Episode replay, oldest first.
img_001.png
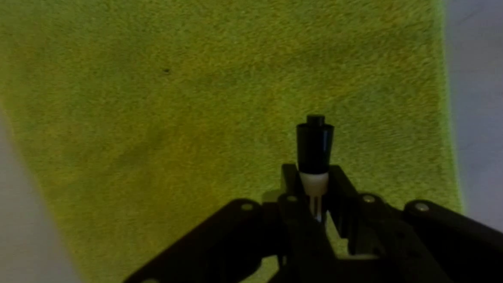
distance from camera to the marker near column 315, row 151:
15.1 centimetres.
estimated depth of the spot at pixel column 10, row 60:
23.6 centimetres.
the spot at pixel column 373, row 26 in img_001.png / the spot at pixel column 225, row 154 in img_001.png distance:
12.0 centimetres.
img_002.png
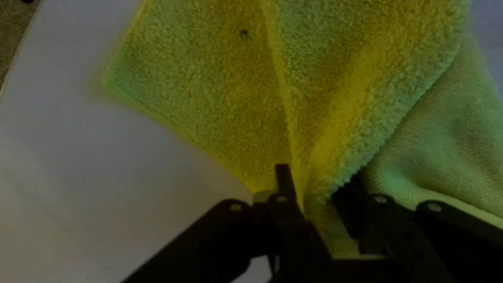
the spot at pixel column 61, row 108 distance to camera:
22.1 centimetres.
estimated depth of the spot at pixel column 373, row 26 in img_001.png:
17.0 centimetres.
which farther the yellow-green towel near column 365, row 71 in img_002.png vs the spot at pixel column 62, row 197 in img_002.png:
The spot at pixel column 62, row 197 in img_002.png.
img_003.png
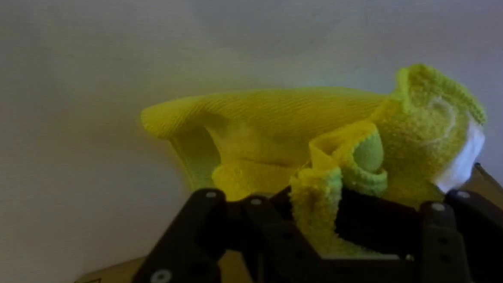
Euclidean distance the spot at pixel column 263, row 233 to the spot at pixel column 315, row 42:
16.6 centimetres.
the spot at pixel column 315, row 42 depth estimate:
22.7 centimetres.
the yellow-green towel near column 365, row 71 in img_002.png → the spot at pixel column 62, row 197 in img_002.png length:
24.9 centimetres.
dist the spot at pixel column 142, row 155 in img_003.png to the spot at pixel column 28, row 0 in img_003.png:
13.8 centimetres.
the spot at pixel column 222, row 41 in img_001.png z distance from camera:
19.2 centimetres.
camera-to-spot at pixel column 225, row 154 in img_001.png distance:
21.9 centimetres.
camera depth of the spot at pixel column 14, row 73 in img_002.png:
21.5 centimetres.
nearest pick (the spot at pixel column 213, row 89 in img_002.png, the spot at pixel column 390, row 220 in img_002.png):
The spot at pixel column 390, row 220 in img_002.png.
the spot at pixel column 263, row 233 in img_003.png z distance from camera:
10.2 centimetres.
